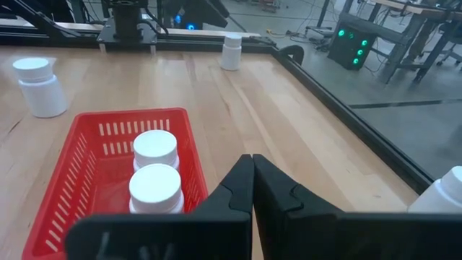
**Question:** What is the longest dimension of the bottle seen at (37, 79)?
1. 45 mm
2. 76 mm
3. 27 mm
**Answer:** 2.

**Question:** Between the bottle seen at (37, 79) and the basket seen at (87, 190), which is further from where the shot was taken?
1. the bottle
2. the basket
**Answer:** 1.

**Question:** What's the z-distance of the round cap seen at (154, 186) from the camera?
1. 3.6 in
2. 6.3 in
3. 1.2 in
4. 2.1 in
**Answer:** 2.

